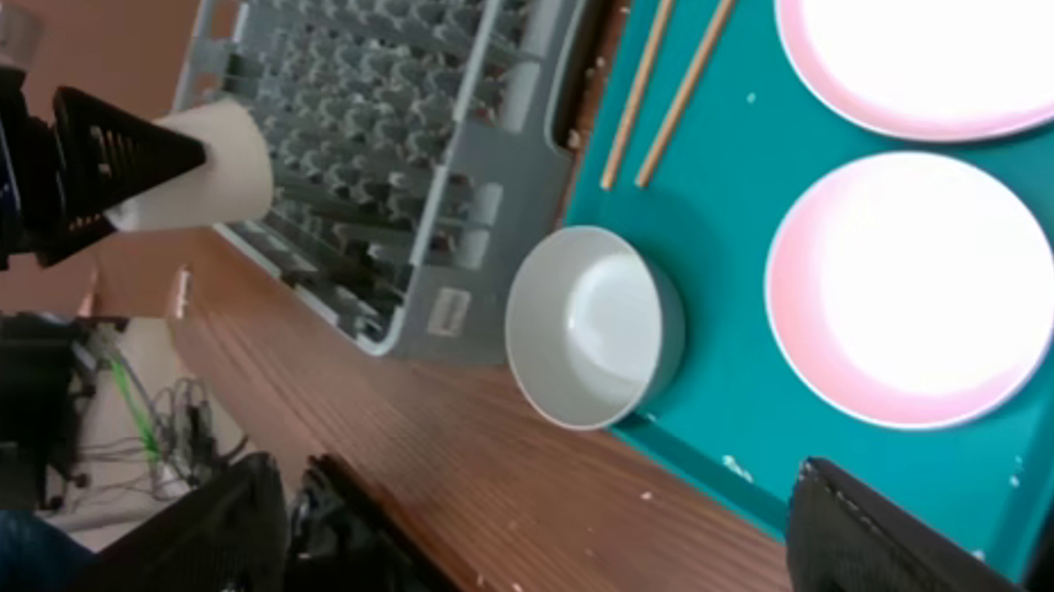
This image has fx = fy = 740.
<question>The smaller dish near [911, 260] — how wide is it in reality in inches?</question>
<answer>~4.7 inches</answer>
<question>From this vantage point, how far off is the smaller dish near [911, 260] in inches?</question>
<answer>~13.8 inches</answer>
